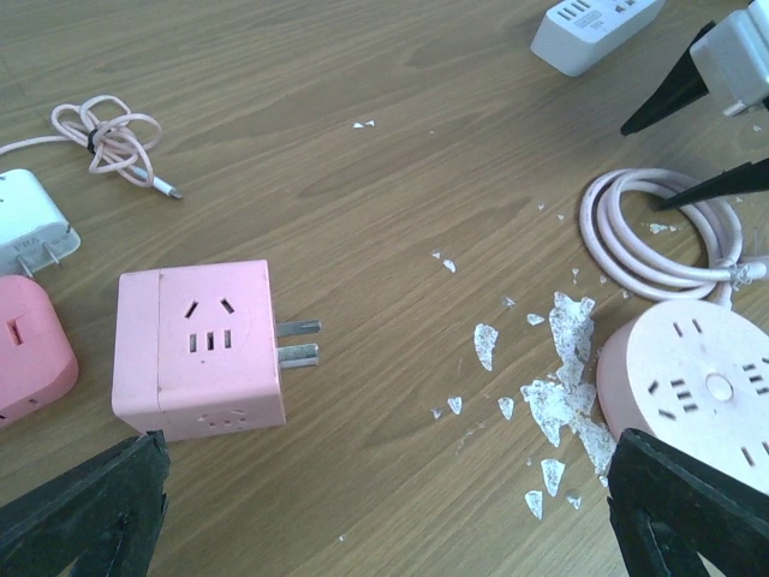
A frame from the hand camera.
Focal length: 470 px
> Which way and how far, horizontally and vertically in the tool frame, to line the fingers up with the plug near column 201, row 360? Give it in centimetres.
left by 6.9 / down by 2.6
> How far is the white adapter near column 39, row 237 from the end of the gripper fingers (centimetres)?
22.8
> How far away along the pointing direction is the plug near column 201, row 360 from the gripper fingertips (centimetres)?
7.7
